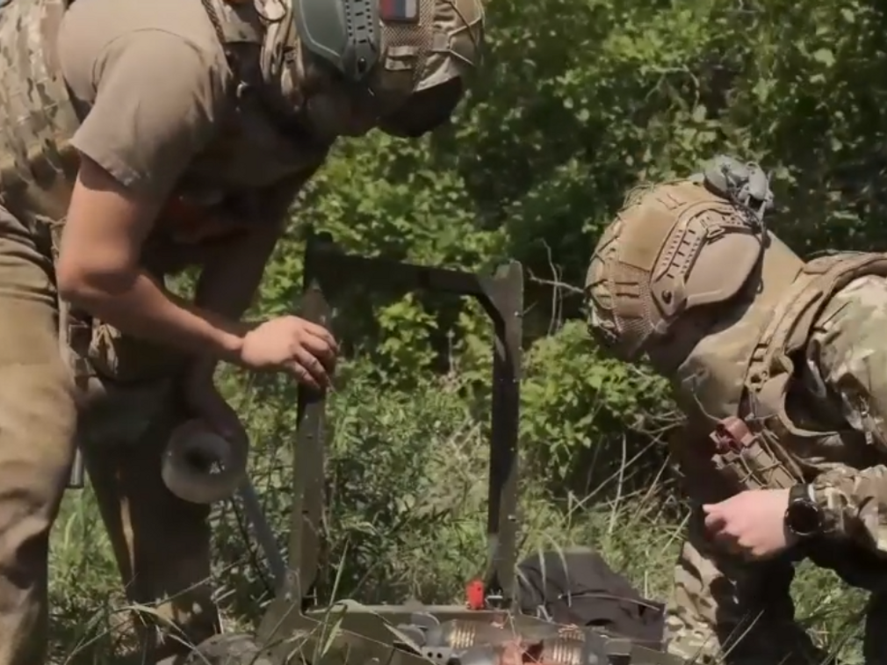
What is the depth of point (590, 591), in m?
3.258
